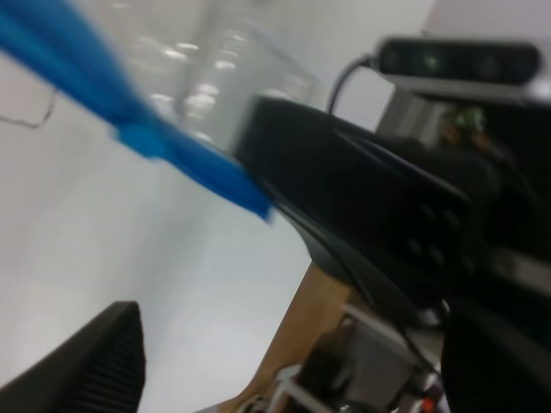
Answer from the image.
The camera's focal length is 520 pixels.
Measured from the camera, the surface at x=11, y=220 is 9.9 inches away.
Judging by eye, the surface at x=45, y=109 is 9.7 inches from the camera.
The surface at x=85, y=138 and the surface at x=161, y=347 differ in depth, and the closer of them is the surface at x=85, y=138.
